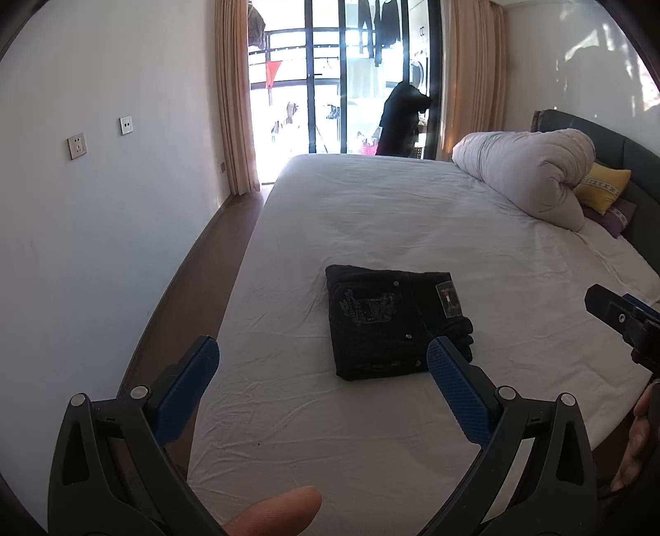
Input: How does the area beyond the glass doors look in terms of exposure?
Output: Bright and overexposed
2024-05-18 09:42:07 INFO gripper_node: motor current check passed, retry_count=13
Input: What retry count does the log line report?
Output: The log line reports a retry count of 13.
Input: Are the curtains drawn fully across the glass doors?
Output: No, they are pulled to the sides.
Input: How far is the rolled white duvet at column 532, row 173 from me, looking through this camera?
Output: 33.6 in
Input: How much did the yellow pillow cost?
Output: I can't tell the pillow's price from a photo.
